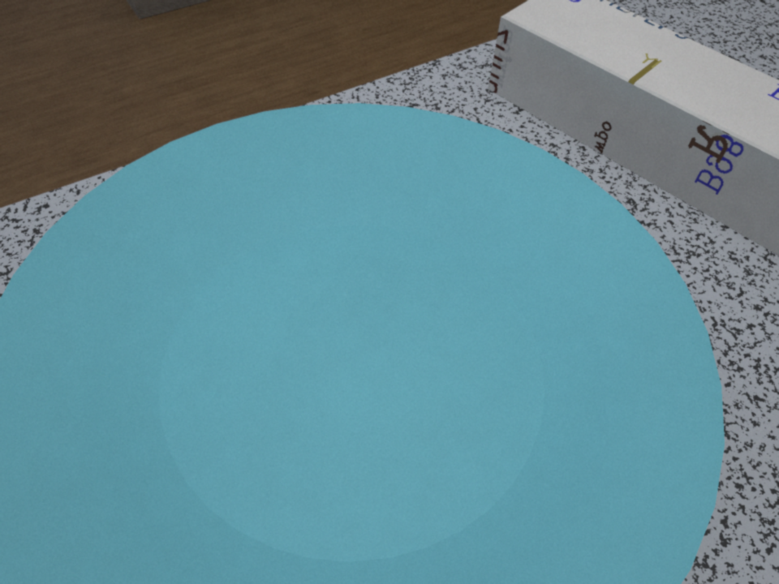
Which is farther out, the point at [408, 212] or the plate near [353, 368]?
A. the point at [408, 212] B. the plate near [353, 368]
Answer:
A
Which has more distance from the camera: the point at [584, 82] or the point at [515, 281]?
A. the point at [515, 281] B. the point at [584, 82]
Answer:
B
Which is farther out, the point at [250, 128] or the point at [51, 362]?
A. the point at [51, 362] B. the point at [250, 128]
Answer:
B
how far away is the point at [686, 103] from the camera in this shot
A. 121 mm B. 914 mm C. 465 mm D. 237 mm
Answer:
D
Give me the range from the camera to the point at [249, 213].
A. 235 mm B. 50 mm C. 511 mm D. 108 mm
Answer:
A
